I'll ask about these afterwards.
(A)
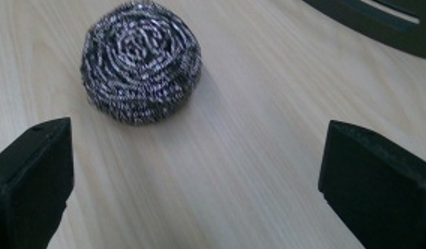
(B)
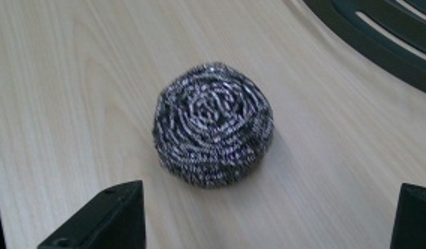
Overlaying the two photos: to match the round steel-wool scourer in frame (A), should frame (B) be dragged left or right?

left

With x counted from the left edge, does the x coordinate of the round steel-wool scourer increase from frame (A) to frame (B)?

yes

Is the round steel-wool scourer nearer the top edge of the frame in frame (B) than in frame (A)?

no

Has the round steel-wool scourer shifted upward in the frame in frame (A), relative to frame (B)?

yes

